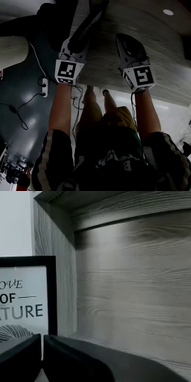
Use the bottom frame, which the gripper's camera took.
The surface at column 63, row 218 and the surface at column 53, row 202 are 0.050 meters apart.
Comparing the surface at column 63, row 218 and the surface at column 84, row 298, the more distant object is the surface at column 84, row 298.
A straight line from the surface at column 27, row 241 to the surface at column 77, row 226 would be 0.268 meters long.
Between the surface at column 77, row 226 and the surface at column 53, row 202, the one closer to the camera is the surface at column 53, row 202.
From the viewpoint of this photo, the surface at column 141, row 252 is 0.263 meters away.
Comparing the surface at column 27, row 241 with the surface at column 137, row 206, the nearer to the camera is the surface at column 137, row 206.
